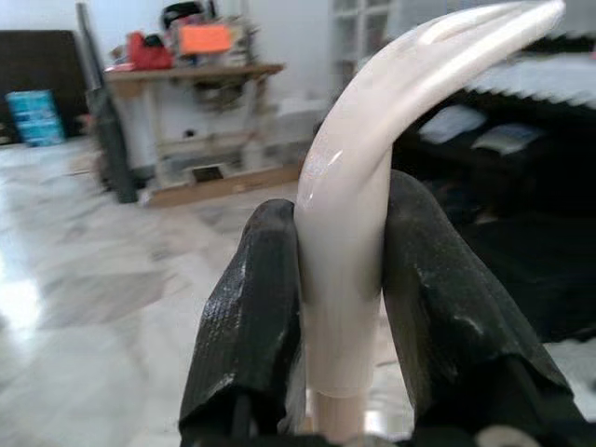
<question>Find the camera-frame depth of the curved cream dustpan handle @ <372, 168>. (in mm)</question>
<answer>Roughly 70 millimetres.</answer>
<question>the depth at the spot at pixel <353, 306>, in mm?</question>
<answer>Roughly 85 millimetres from the viewpoint.</answer>
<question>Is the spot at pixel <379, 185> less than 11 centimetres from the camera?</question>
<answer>yes</answer>
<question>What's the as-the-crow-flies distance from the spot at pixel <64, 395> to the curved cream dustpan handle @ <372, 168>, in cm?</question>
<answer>About 119.3 centimetres apart.</answer>
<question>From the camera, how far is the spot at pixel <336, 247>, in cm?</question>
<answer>About 7.6 centimetres from the camera.</answer>
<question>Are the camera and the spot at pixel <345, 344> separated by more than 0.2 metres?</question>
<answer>no</answer>
